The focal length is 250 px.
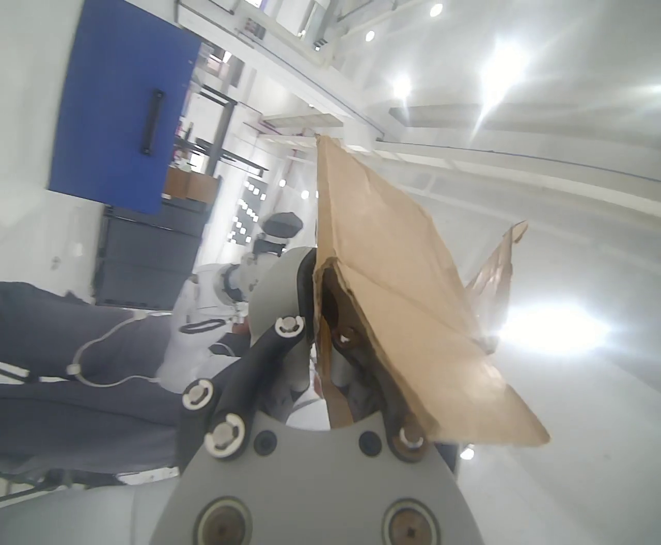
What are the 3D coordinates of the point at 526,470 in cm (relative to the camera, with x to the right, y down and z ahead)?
(282.6, 273.5, 309.9)

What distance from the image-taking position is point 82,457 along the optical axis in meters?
0.498

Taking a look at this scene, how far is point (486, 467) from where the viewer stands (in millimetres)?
3226

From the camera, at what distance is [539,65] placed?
10.344 feet

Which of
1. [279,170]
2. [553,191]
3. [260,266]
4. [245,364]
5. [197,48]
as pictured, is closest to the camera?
[245,364]

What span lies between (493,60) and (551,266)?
3.355m

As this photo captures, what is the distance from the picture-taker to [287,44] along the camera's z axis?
4477 mm

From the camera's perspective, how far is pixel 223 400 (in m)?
0.068

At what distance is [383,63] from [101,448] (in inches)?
270.03

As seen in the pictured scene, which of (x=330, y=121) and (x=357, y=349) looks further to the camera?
(x=330, y=121)

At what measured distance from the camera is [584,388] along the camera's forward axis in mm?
2912

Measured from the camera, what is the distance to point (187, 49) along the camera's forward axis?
1.609ft

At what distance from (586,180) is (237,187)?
7086 millimetres

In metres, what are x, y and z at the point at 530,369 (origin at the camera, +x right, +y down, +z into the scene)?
(3.077, 1.434, 3.478)

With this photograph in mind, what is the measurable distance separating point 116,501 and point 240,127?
8057 mm

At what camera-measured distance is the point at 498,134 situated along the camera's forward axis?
167.14 inches

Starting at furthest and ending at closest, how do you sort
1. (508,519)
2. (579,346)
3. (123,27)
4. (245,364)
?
1. (579,346)
2. (508,519)
3. (123,27)
4. (245,364)

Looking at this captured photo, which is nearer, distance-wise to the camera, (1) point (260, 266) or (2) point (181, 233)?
(1) point (260, 266)

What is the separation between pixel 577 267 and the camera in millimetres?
3411

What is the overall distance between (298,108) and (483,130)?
4.669 meters

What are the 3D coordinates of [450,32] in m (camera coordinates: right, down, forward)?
(2.141, -3.963, 3.782)

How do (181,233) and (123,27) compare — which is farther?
(181,233)

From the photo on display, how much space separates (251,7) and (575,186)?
617.0 cm
